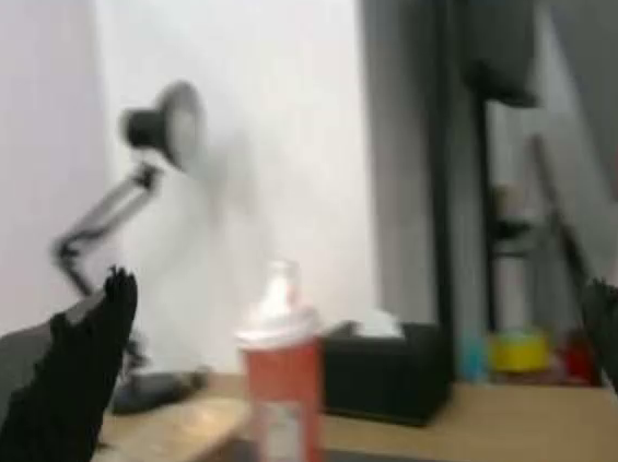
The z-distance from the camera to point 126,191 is 105.5 centimetres.
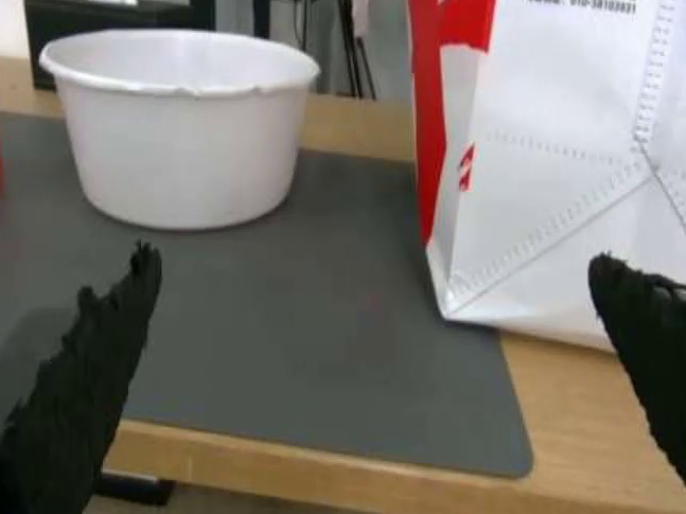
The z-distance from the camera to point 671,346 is 9.5 centimetres.
